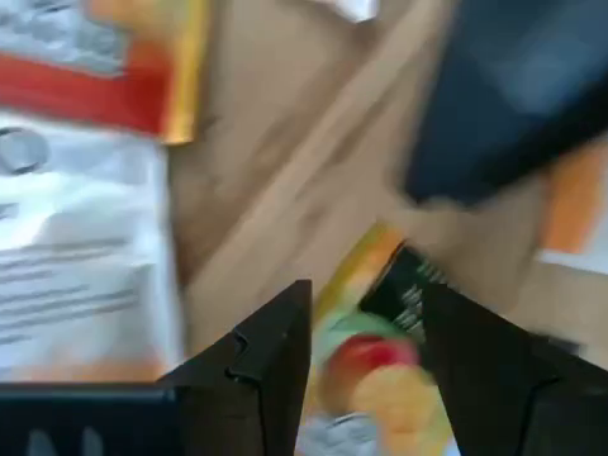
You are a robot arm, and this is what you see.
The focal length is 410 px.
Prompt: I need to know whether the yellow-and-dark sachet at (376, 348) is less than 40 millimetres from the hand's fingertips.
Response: Yes.

